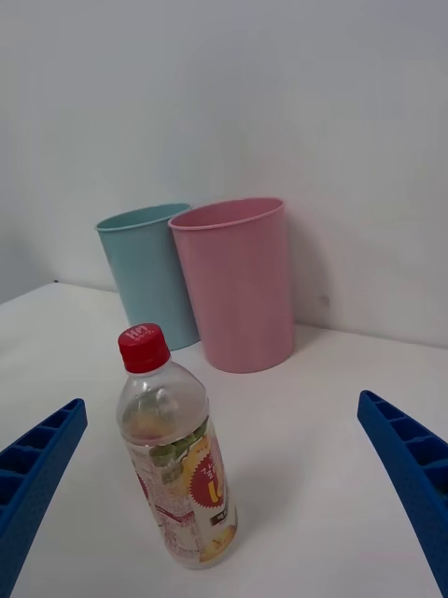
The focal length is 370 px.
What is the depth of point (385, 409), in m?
0.13
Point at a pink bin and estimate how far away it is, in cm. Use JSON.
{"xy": [237, 268], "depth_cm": 46.6}
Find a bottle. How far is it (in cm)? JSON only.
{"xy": [165, 422], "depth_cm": 24.6}
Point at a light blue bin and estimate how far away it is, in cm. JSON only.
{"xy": [145, 264], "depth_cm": 56.1}
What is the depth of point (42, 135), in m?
0.84
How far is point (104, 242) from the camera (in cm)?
57.6
